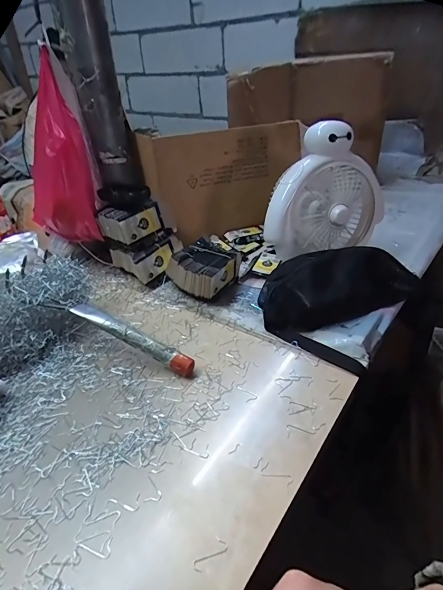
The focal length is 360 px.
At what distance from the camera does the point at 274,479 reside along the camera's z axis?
0.387 metres

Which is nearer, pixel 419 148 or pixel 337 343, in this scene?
pixel 337 343

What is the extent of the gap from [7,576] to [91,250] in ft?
2.012

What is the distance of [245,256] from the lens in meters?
0.832

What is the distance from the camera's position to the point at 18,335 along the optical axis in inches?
21.27

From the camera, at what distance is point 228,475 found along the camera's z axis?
1.297 feet

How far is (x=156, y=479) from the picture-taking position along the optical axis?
395 millimetres

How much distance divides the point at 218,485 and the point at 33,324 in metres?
0.361

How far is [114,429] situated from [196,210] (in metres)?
0.538

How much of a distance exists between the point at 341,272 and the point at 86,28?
61.6cm

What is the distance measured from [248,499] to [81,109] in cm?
71.0

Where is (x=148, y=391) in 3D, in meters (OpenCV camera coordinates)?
(-0.101, 0.133, 0.502)

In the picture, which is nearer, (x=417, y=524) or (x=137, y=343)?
(x=137, y=343)

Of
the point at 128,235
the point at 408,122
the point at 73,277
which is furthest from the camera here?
the point at 408,122

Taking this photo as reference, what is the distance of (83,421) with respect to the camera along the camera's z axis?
465mm

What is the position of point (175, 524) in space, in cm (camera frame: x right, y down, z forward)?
(-4.5, 22.6, 35.6)

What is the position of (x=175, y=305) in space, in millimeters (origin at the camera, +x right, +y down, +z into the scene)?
(-85, 19, 677)

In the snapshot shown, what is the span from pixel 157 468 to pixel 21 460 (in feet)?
0.529

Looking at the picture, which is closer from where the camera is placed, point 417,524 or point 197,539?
point 197,539

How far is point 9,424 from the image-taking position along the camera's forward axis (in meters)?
0.464

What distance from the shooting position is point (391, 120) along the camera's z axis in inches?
55.65

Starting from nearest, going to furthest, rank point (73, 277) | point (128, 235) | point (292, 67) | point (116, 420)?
point (116, 420)
point (73, 277)
point (128, 235)
point (292, 67)

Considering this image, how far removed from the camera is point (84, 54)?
653 millimetres
